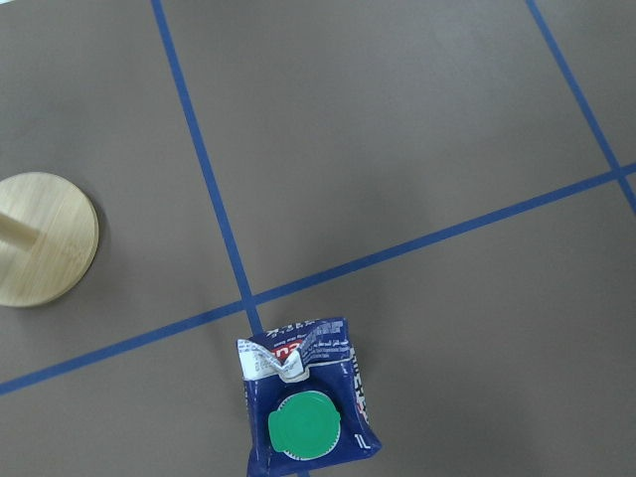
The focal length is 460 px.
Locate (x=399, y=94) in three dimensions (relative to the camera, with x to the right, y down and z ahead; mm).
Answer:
(87, -156, 492)

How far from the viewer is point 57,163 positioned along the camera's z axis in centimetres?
46.3

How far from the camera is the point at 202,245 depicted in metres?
0.448

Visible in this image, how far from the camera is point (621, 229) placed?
0.464 m

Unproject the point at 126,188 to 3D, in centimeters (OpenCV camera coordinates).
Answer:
(-19.1, -5.3, 45.9)

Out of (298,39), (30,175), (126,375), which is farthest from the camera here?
(298,39)

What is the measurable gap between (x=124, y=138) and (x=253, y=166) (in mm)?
135

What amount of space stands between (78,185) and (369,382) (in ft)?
1.121

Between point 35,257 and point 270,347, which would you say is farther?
point 35,257

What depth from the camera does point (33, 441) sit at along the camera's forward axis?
403 millimetres

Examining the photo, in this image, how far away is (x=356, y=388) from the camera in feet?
0.795

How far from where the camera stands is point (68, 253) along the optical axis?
430mm

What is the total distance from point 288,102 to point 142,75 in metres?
0.158

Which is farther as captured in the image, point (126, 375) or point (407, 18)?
point (407, 18)

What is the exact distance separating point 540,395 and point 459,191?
20.6 centimetres

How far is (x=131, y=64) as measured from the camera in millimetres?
491

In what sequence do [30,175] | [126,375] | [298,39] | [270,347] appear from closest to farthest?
[270,347]
[126,375]
[30,175]
[298,39]

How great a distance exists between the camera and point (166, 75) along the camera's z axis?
48.9 cm

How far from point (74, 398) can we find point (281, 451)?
0.278 metres

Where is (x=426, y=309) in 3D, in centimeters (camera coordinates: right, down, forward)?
(10.3, 6.5, 44.0)

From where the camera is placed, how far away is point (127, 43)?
0.497 m

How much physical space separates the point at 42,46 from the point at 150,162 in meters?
0.184

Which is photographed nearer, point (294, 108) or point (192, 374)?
point (192, 374)
